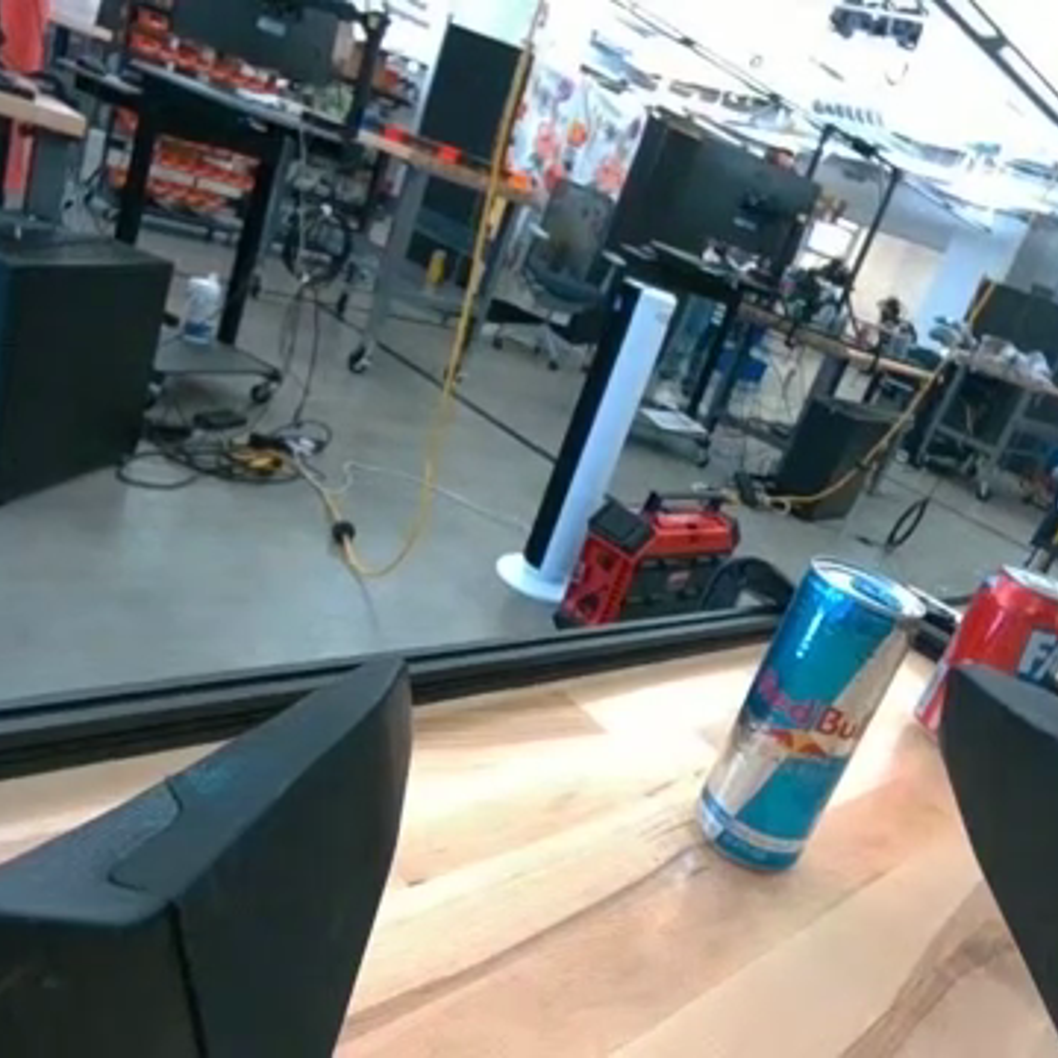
nearer the camera, the red can @ [1018, 630] or the blue can @ [841, 636]:
The blue can
the blue can @ [841, 636] span across:
5 centimeters
object length the blue can @ [841, 636]:
14 centimeters
